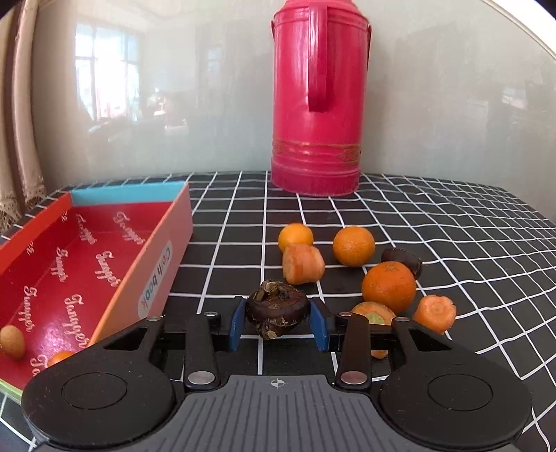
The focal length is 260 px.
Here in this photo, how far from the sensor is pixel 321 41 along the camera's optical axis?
23.6cm

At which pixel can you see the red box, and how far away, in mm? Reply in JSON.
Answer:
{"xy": [69, 264], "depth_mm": 207}

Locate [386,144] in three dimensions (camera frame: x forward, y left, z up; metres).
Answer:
(0.470, -0.223, 0.194)

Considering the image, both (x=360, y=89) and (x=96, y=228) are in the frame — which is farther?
(x=360, y=89)

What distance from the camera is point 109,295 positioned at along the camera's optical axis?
0.179 m

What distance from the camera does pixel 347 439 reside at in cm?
3.9

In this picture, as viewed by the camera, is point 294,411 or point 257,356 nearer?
point 294,411

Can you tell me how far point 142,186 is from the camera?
9.66 inches

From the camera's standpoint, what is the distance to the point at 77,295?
0.568 ft

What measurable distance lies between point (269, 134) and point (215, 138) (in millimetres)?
102

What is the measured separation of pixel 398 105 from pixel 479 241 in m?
0.317

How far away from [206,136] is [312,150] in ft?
0.746

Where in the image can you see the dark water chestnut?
[278, 309]

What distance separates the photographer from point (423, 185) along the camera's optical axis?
0.436 m

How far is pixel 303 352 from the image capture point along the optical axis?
0.495ft

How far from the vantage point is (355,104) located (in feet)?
1.042

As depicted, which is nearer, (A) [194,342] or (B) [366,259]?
(A) [194,342]

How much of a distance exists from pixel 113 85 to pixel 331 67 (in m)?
0.427

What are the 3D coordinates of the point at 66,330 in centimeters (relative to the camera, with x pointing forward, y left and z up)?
(13.9, 16.1, -6.9)
